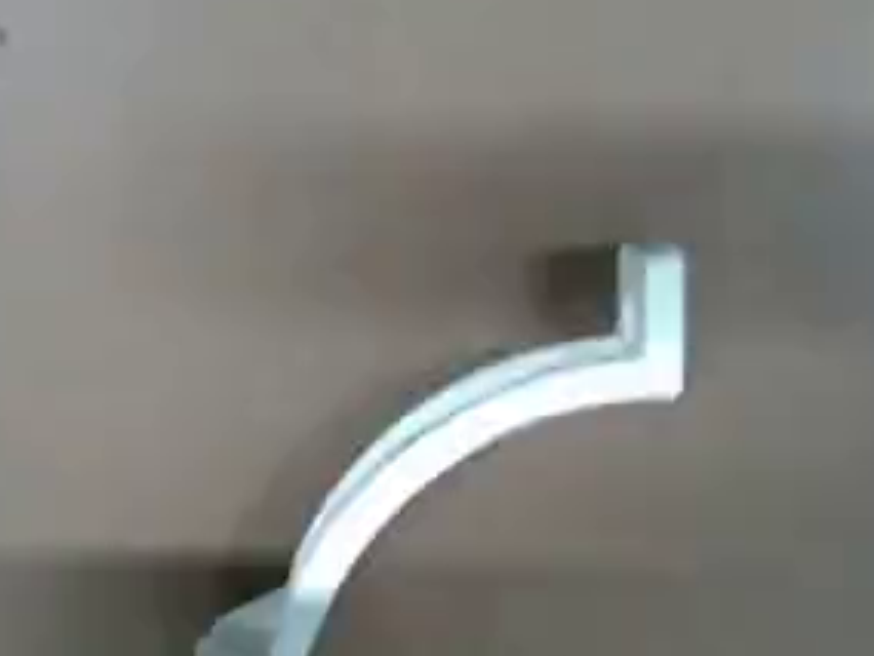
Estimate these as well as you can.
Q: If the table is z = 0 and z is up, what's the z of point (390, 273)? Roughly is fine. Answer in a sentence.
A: Measured up from the table, point (390, 273) is at 0 in.
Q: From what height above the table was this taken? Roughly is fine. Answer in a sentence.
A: The lens's height over the table is 8 in.
